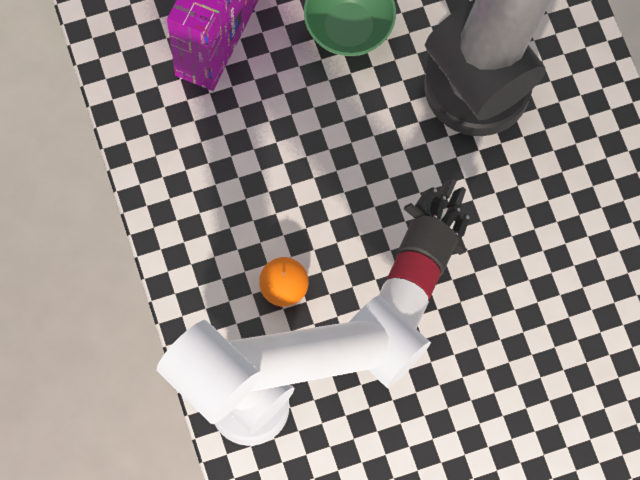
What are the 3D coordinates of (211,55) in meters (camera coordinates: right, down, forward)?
(-0.132, -0.225, 2.126)

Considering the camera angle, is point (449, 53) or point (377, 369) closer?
point (377, 369)

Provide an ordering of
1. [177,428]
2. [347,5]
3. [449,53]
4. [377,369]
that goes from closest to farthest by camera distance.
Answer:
[377,369] < [449,53] < [347,5] < [177,428]

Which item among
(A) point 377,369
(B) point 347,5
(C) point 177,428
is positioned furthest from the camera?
(C) point 177,428

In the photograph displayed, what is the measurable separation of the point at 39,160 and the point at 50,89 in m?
0.134

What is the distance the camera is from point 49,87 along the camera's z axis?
3071 mm

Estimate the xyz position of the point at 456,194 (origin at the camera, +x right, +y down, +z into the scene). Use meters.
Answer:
(0.164, -0.055, 2.092)

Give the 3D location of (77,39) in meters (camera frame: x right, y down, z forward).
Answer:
(-0.312, -0.258, 2.244)

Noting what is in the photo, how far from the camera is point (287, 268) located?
2.099 m

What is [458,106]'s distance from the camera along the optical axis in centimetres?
218.7

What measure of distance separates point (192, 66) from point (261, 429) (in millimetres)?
463

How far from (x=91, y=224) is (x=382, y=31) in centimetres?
92.7

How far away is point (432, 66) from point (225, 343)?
597 millimetres

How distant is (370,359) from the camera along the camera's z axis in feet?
6.304

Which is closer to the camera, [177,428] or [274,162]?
[274,162]

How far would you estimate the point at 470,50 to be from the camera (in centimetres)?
207.8

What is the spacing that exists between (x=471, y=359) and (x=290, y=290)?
23.8 centimetres

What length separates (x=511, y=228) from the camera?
217.7 centimetres

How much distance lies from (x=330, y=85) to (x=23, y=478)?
99.7 centimetres

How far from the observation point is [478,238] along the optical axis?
2.172 m

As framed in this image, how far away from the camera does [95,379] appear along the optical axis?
291.4cm

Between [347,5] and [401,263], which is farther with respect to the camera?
[347,5]

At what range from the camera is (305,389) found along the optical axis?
211.0cm
